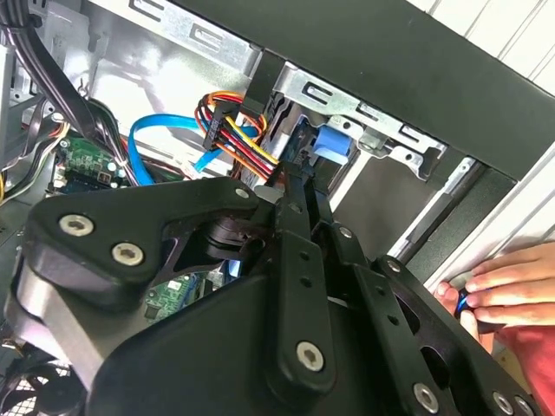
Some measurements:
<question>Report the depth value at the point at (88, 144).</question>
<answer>30.0 cm.</answer>
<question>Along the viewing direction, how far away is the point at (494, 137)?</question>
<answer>14.6 cm.</answer>
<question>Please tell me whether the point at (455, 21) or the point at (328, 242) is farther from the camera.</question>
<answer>The point at (455, 21).</answer>
